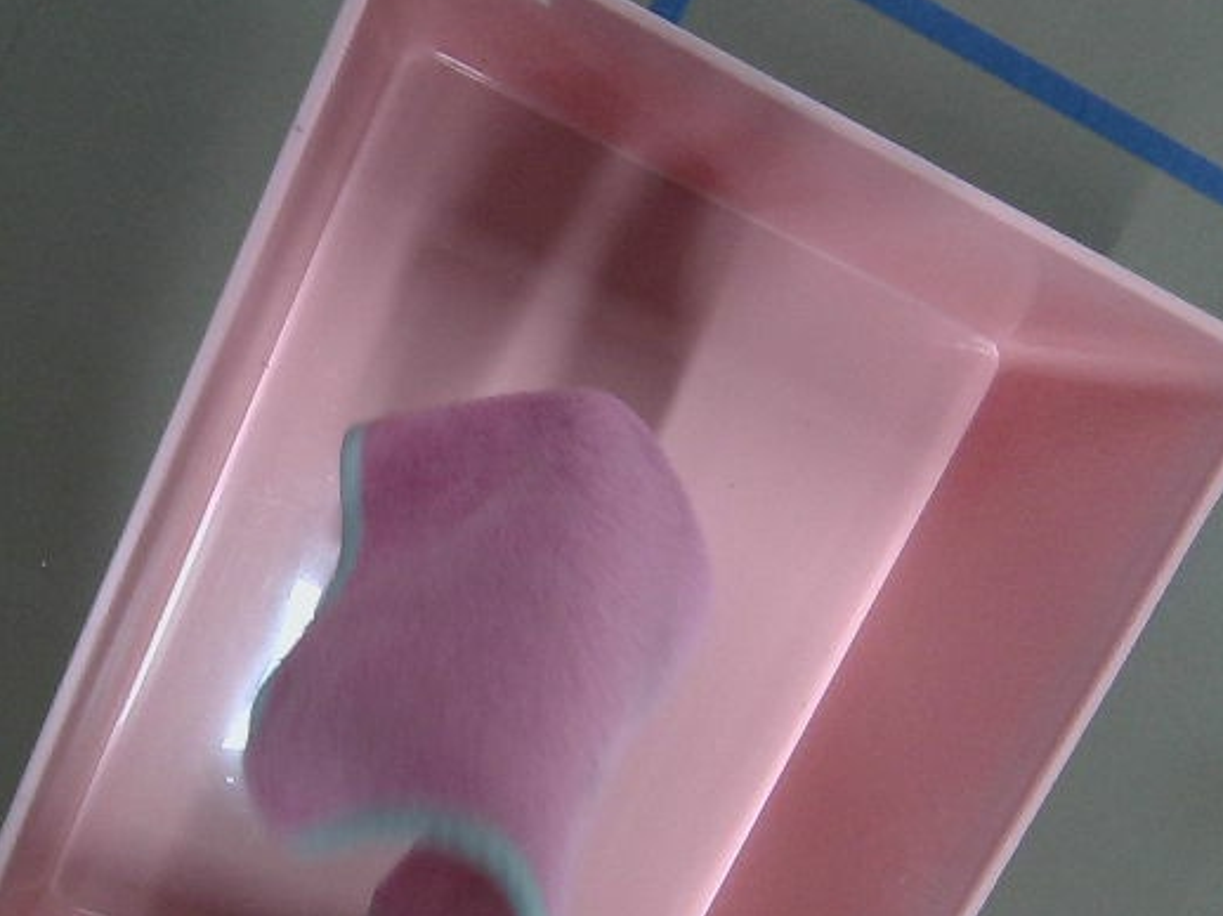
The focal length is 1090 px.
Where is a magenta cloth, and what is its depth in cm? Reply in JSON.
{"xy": [518, 598], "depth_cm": 18.8}
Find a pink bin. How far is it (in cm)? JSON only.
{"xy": [952, 440], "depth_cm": 36.9}
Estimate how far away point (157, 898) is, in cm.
37.1
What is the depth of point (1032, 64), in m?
0.346
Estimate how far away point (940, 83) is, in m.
0.344
